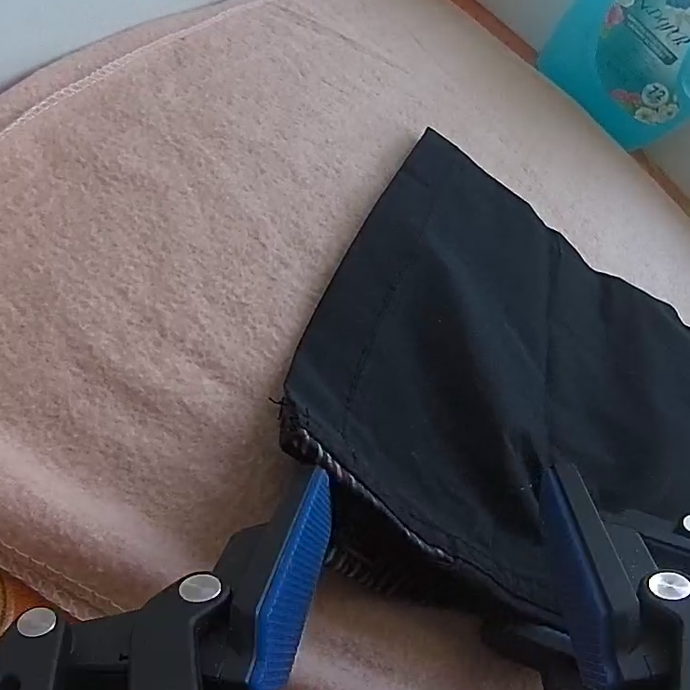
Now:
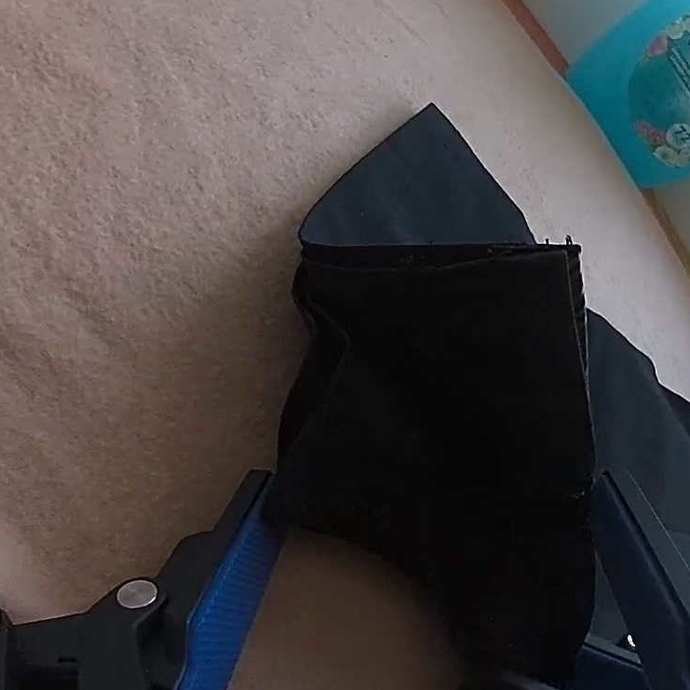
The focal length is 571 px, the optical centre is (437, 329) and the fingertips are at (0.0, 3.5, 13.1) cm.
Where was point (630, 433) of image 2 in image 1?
[668, 374]
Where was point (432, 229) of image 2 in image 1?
[459, 236]
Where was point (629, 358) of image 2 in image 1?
[654, 310]
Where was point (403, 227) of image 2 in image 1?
[435, 237]
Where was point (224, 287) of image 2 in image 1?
[303, 321]
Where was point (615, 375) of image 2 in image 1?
[644, 328]
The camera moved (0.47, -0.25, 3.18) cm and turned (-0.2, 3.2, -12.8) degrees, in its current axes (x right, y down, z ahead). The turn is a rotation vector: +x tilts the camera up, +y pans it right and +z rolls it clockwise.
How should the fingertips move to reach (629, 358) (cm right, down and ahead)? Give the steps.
In image 1: (654, 310)
Lens distortion: too large to triangulate
Depth by eye ≈ 25.7 cm
Right of the camera ≈ 9.0 cm
Down from the camera ≈ 1.4 cm
From the fingertips = (right, down, depth) - fingertips = (9.0, 1.4, 25.7) - (0.0, 3.5, 13.1) = (9.0, -2.1, 12.6) cm
Between the fingers? no
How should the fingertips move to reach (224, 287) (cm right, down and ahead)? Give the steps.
In image 1: (303, 321)
Lens distortion: too large to triangulate
Depth by eye ≈ 13.1 cm
Right of the camera ≈ -5.2 cm
Down from the camera ≈ -1.0 cm
From the fingertips = (right, down, depth) - fingertips = (-5.2, -1.0, 13.1) - (0.0, 3.5, 13.1) = (-5.2, -4.5, 0.0) cm
Between the fingers? no
